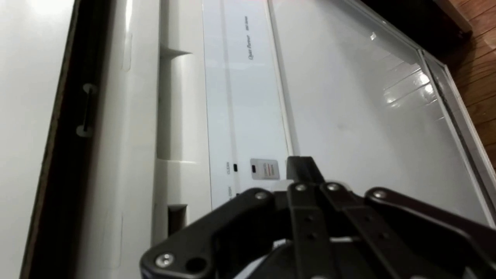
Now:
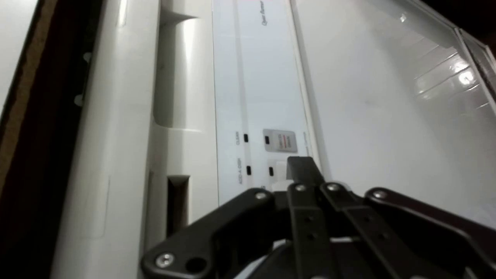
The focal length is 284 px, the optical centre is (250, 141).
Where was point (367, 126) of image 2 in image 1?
[339, 148]
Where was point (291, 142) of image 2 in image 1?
[274, 170]
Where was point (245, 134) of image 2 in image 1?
[234, 164]
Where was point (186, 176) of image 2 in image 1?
[184, 205]
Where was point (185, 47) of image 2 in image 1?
[180, 82]
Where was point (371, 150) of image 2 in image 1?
[341, 170]
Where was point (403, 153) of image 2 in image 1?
[369, 170]
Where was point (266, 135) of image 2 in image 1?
[253, 164]
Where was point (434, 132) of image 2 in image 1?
[397, 149]
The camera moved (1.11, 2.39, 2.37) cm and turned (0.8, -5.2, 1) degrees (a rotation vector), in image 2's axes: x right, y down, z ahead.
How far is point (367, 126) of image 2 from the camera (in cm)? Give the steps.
Match in image 1: (339, 148)
Lens distortion: small
Without the rotation = (339, 148) rotated by (-0.8, 5.2, -1) degrees = (368, 150)
Parallax in y = 150 - 126 = 24 px
Pixels from centre = 150 - 141 = 9 px
Depth = (focal length × move down - pixels from centre × move ahead) / parallax = (284 × 2.39 - 9 × 2.37) / 24 = (678.76 - 21.33) / 24 = 657.43 / 24 = 27.4 cm
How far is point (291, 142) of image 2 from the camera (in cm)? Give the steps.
Match in image 1: (274, 170)
Lens distortion: small
Without the rotation = (274, 170) rotated by (-0.8, 5.2, -1) degrees = (301, 174)
Parallax in y = 174 - 142 = 32 px
Pixels from centre = 174 - 141 = 33 px
Depth = (focal length × move down - pixels from centre × move ahead) / parallax = (284 × 2.39 - 33 × 2.37) / 32 = (678.76 - 78.21) / 32 = 600.55 / 32 = 18.8 cm
